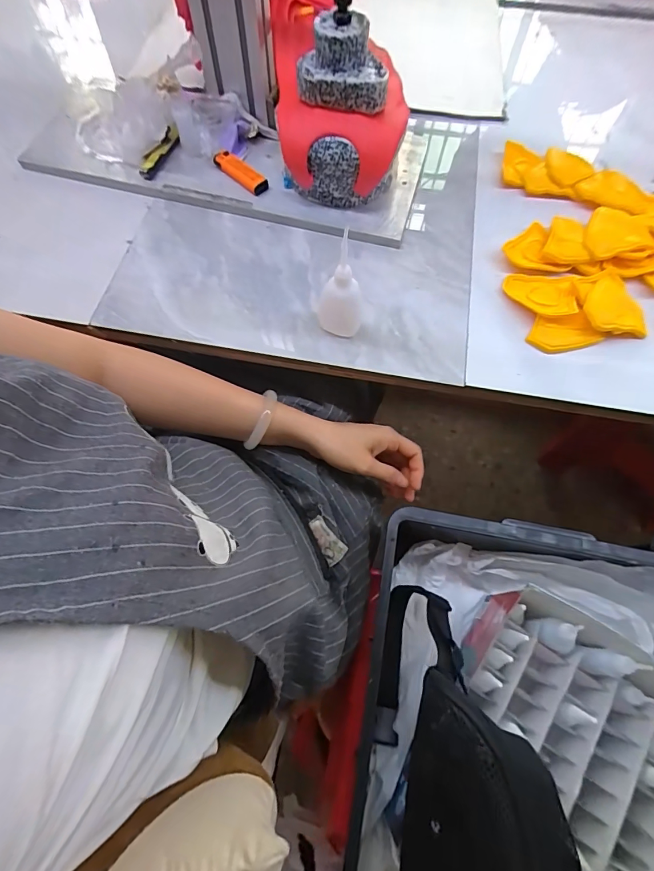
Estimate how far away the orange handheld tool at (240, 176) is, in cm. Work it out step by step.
Edge pixels: (216, 153), (266, 191)
Real size parallel to the image plane ≈ 7.8 cm
Apparent size = √((266 − 216)² + (191 − 153)²) = 63 px
Focal length ≈ 420 px
Depth = focal length × real size ÷ apparent size = 420 × 7.8 ÷ 63 = 52.0 cm
